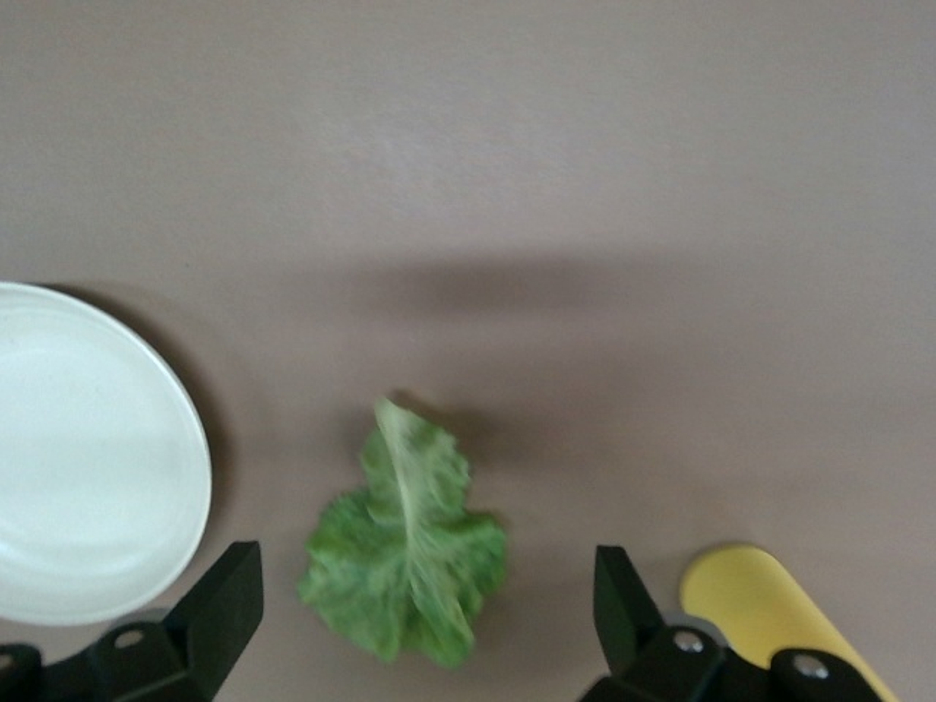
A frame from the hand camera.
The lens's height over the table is thirty-one centimetres.
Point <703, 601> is three centimetres above the table.
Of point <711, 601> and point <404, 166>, point <711, 601> is higher.
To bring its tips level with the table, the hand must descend sixteen centimetres.
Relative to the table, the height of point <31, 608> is two centimetres.
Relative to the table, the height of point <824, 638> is eight centimetres.
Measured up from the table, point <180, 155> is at zero centimetres.
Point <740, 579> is three centimetres above the table.
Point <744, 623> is six centimetres above the table.
